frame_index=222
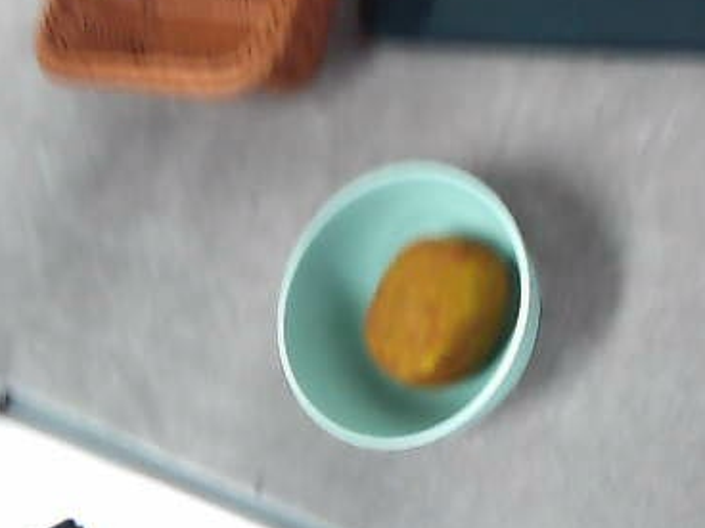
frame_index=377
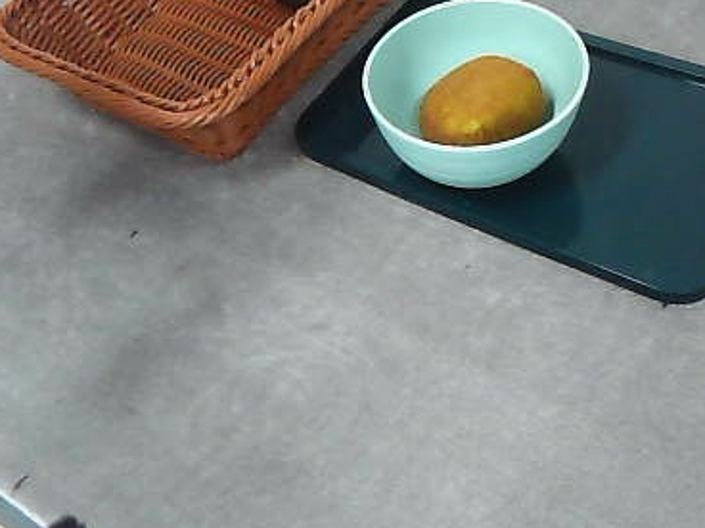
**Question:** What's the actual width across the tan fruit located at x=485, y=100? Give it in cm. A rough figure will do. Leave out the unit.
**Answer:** 7

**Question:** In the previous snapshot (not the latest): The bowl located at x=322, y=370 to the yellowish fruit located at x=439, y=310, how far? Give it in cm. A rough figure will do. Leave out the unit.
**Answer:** 6

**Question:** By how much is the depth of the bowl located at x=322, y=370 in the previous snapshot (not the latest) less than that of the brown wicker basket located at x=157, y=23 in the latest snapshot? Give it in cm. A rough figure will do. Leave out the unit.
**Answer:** 21

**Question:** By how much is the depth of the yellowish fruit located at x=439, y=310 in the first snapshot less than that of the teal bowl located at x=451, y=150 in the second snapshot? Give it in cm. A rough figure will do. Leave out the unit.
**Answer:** 8

